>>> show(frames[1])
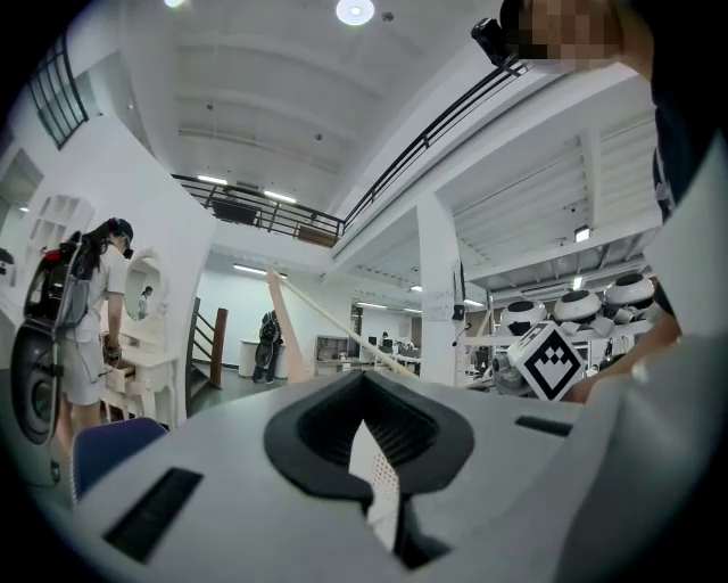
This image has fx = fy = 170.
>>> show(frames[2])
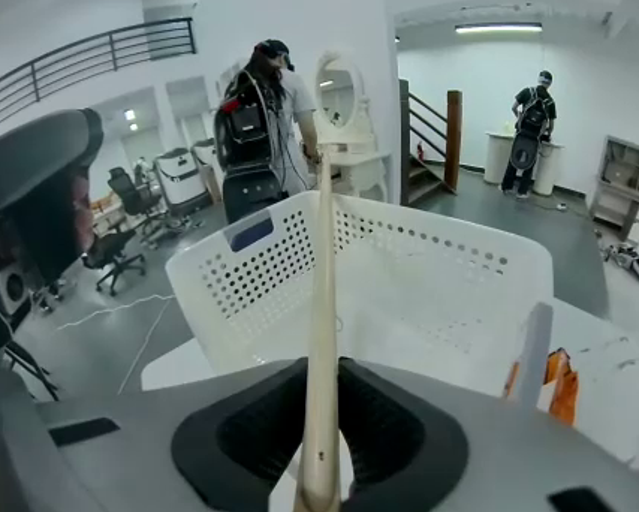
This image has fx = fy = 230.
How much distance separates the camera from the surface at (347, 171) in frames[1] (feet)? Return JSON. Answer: {"value_ft": 14.1}
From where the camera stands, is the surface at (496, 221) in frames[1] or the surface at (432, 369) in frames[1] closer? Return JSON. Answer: {"value": "surface at (432, 369) in frames[1]"}
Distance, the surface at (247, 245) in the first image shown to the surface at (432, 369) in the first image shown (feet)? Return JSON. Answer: {"value_ft": 11.0}
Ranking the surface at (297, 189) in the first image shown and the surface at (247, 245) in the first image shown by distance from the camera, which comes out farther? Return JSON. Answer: {"value": "surface at (297, 189) in the first image shown"}
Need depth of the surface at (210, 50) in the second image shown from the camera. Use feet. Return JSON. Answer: {"value_ft": 8.2}
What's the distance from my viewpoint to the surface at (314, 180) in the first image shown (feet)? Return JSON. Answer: {"value_ft": 16.9}
